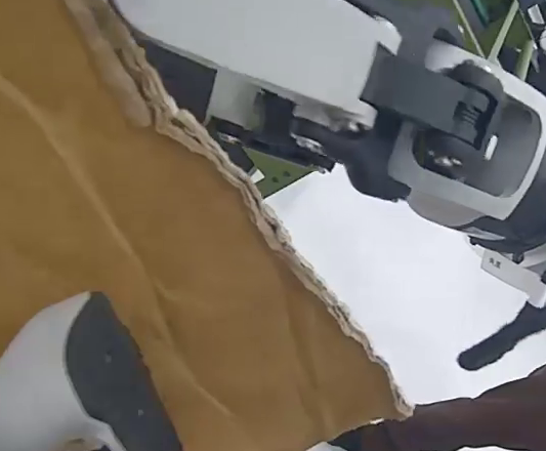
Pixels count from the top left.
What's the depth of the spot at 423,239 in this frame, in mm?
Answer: 1871
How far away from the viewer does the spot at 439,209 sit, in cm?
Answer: 16.9
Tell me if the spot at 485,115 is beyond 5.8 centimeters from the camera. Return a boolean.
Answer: true
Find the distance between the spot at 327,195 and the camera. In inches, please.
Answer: 64.9
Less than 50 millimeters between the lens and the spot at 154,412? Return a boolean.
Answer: false
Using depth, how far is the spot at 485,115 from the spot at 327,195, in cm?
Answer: 152.6
